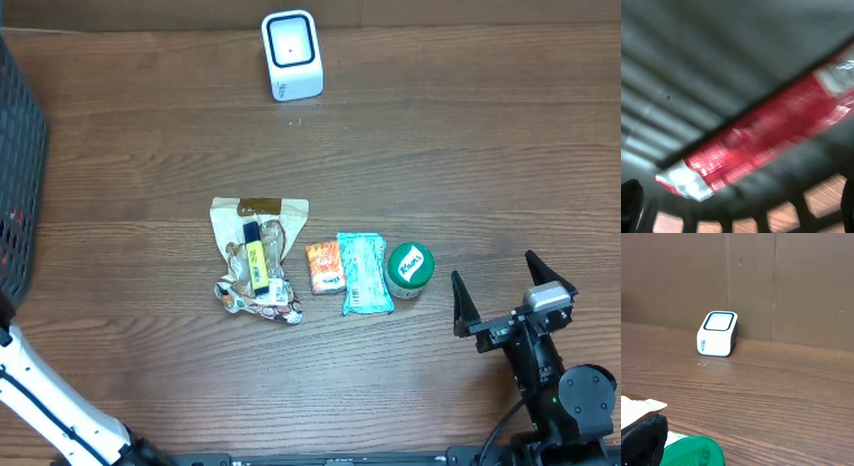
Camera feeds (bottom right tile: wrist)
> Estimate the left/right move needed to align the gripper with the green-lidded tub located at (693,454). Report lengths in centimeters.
7 cm left.
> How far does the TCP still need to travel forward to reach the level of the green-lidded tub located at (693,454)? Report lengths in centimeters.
Approximately 6 cm.
